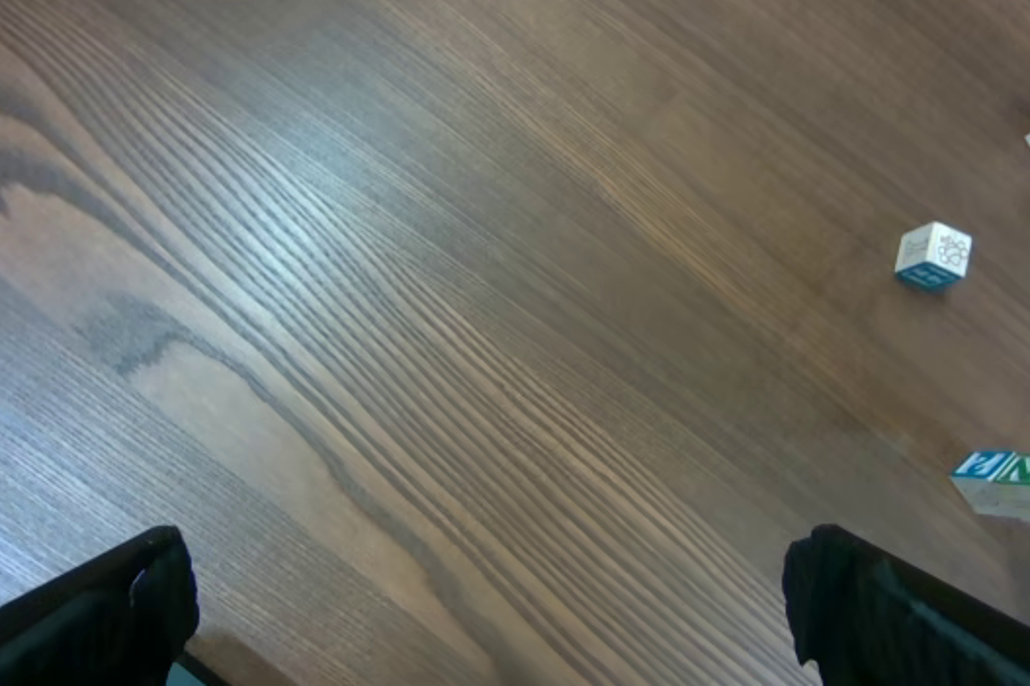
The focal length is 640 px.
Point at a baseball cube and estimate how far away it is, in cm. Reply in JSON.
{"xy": [935, 249], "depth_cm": 41.6}
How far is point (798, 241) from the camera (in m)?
0.434
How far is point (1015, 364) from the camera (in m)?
0.445
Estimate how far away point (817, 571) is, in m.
0.091
